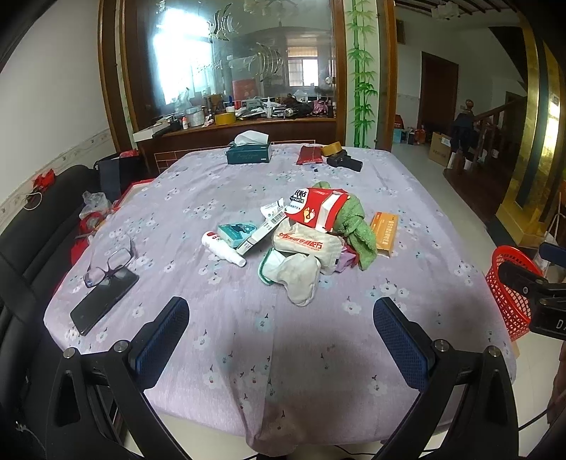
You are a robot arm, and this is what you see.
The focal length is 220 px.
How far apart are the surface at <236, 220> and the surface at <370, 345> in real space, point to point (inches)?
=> 13.6 in.
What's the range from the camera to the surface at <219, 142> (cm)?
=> 100.2 cm.
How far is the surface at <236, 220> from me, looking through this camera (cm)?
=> 44.9 cm.
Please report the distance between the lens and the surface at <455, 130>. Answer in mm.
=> 1891 mm.
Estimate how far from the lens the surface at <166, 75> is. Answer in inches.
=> 40.2 in.
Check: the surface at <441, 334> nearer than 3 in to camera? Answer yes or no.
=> No.
